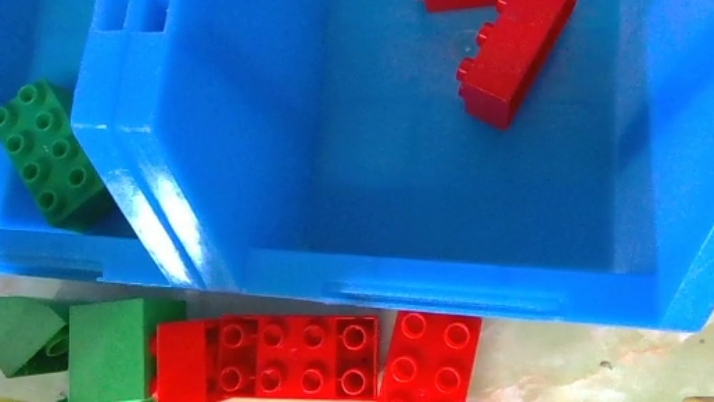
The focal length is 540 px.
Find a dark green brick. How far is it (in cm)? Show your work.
Position in the image: (45, 150)
Endpoints: (19, 89), (95, 224)
Size in the image = √((95 - 19)² + (224 - 89)²) = 155 px
True size ≈ 6.8 cm
Depth = focal length × true size / size in the image = 540 × 6.8 / 155 = 23.7 cm
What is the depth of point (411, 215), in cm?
22.7
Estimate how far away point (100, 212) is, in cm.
23.8
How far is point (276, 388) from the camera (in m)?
0.201
